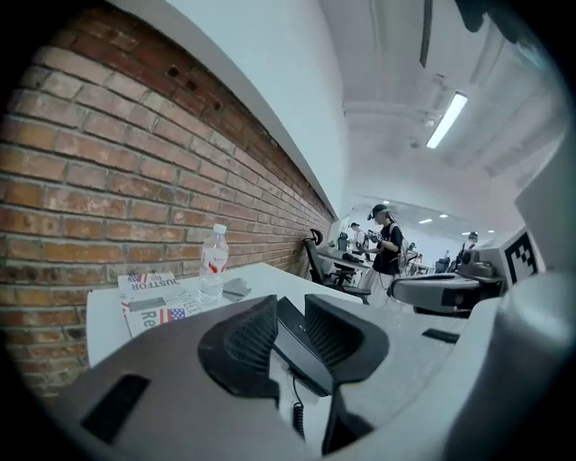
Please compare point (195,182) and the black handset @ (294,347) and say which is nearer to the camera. The black handset @ (294,347).
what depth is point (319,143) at 93.0 cm.
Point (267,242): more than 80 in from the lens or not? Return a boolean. False
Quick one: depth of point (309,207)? 144.2 cm.
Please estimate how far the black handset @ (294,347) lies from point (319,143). 115.9 cm.
